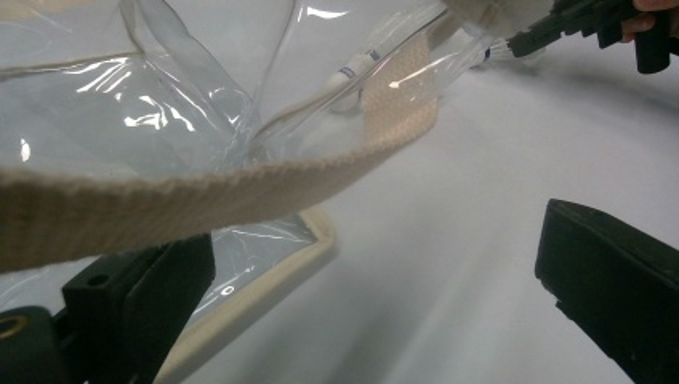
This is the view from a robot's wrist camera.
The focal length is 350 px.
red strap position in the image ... red strap not found
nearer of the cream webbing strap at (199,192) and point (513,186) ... cream webbing strap at (199,192)
